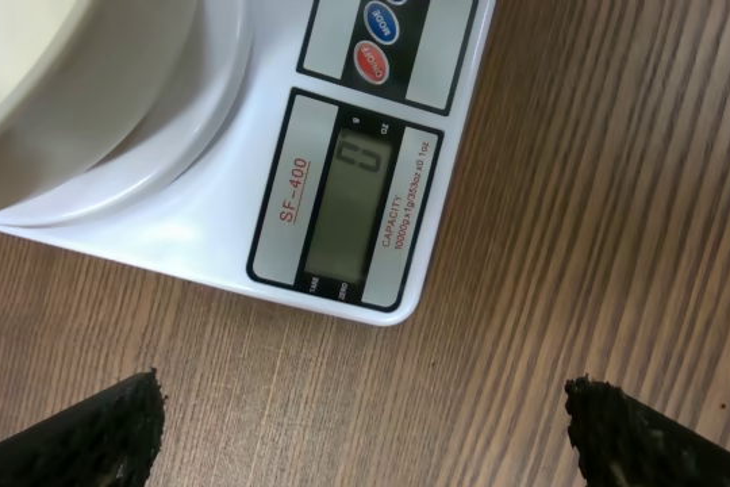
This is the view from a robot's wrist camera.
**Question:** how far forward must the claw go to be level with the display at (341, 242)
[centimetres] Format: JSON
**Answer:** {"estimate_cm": 7}

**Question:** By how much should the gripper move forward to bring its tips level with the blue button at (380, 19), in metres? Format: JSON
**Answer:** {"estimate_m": 0.10}

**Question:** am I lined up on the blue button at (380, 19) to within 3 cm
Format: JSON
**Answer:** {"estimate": false}

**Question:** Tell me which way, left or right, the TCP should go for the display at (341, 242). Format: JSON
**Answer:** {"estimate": "left"}

